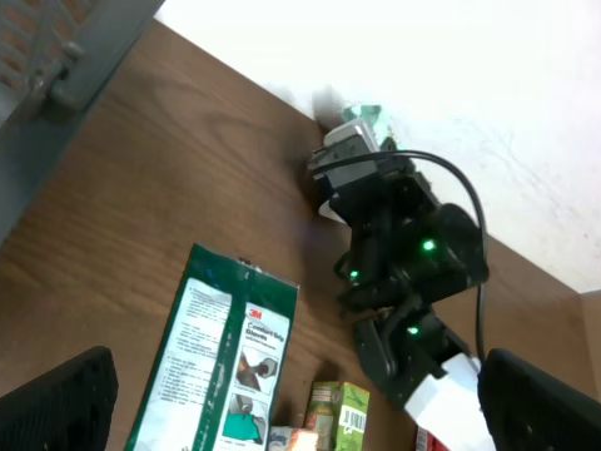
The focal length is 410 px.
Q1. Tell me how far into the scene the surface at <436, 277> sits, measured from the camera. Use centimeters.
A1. 32.9 cm.

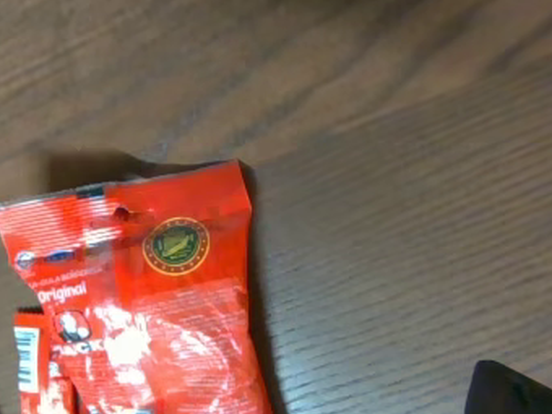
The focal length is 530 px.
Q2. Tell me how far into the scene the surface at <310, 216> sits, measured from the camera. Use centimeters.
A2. 24.7 cm.

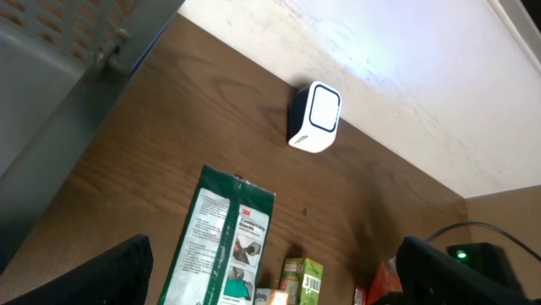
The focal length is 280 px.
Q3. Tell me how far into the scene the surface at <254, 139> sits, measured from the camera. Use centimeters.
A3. 51.7 cm.

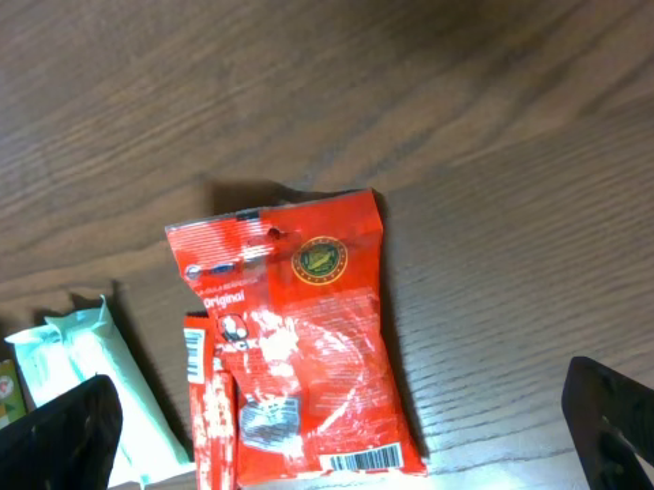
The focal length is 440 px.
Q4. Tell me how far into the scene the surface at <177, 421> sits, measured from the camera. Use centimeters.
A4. 29.1 cm.

